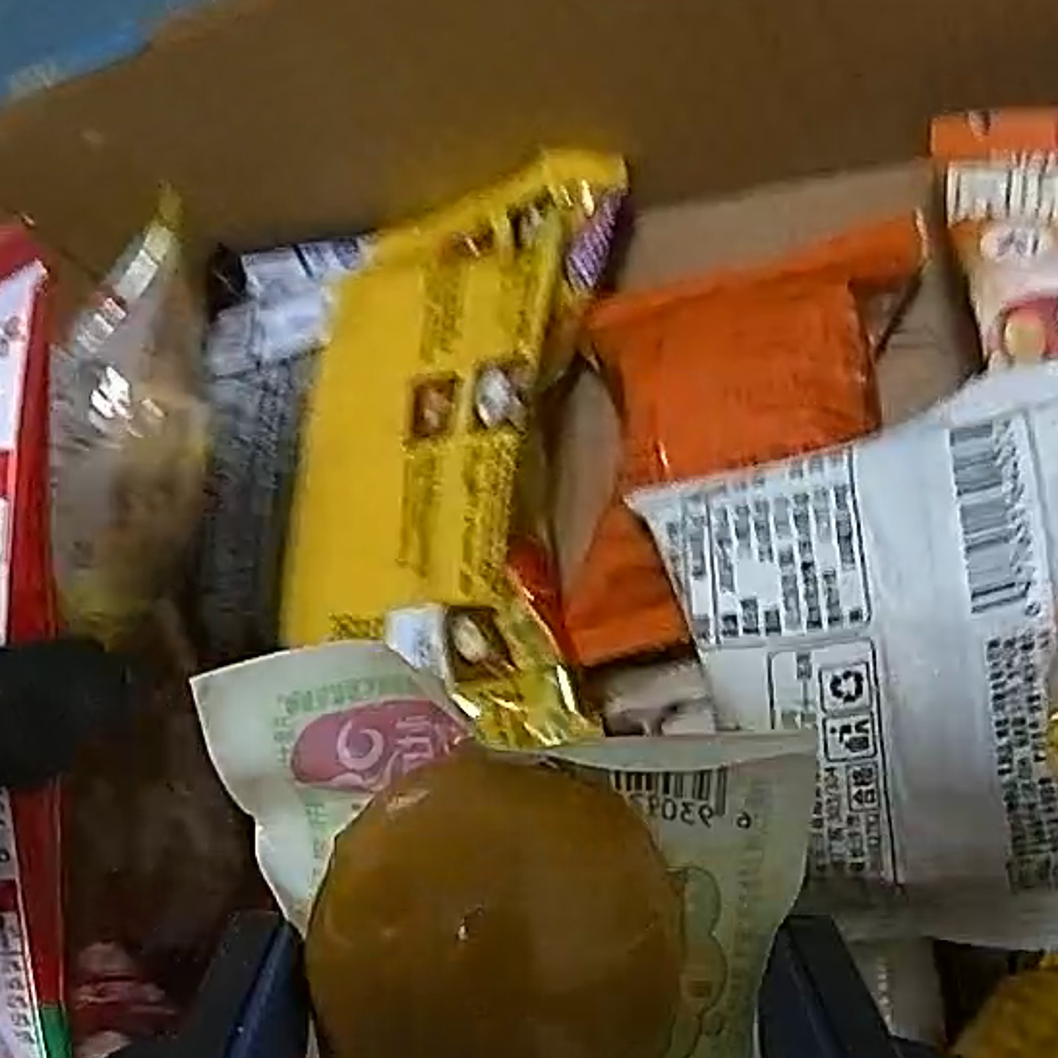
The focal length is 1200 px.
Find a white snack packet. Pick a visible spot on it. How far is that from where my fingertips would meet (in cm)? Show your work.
Where the fingertips would meet: at (526, 957), depth: about 12.9 cm
White snack packet: at (877, 590), depth: about 20.1 cm
Forward = object depth - fingertip depth = 20.1 - 12.9 = 7.2 cm
Right of the fingertips: about 6.1 cm
Down from the fingertips: about -4.3 cm
Distance = sqrt(forward^2 + right^2 + down^2) = sqrt(7.2^2 + 6.1^2 + (-4.3)^2) = 10.4 cm
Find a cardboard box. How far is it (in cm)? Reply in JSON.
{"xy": [747, 6], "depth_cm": 24.8}
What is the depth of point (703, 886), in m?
0.120
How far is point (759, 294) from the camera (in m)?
0.258
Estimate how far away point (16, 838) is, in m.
0.183
